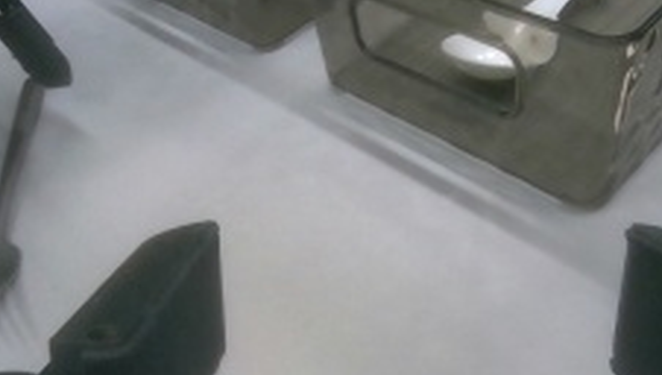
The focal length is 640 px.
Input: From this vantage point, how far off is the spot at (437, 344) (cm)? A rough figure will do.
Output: 21
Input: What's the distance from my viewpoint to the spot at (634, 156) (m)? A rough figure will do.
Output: 0.23
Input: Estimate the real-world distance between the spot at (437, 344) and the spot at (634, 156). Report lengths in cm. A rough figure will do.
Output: 10
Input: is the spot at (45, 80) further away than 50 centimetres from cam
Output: No.
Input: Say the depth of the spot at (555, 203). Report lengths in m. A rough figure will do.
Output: 0.24
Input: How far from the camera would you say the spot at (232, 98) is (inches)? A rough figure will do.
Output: 13
